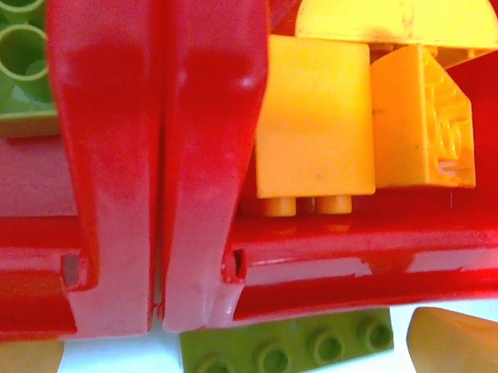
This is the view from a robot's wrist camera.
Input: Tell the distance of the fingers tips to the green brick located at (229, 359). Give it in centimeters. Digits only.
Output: 0.8
